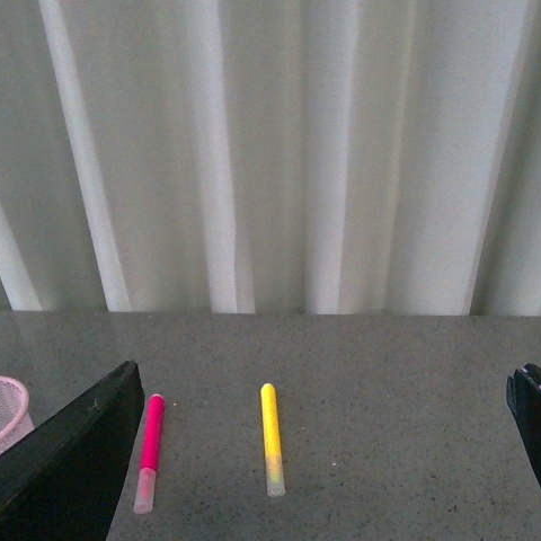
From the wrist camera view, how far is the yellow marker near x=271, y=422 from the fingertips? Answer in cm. 38.0
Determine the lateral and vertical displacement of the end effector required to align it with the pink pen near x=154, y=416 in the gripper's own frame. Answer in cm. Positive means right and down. [-14.1, 29.0]
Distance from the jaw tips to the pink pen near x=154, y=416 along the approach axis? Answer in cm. 25.3
